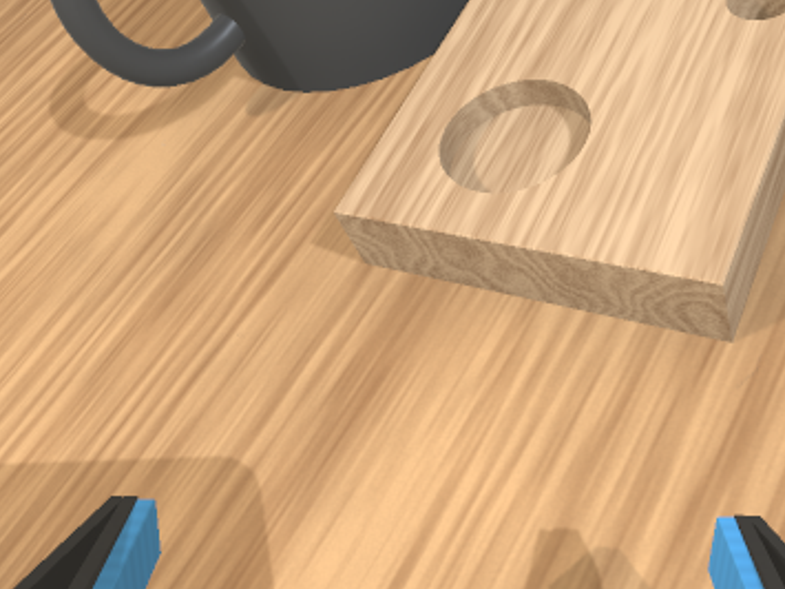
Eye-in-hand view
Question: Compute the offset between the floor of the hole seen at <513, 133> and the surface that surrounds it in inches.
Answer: Around 0.3in.

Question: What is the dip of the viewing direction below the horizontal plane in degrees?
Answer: Around 48°.

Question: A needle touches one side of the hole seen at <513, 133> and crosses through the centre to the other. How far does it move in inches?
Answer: Around 1.3in.

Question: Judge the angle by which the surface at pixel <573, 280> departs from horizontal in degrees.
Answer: Around 90°.

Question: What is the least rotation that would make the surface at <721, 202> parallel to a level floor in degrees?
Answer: Around 0°.

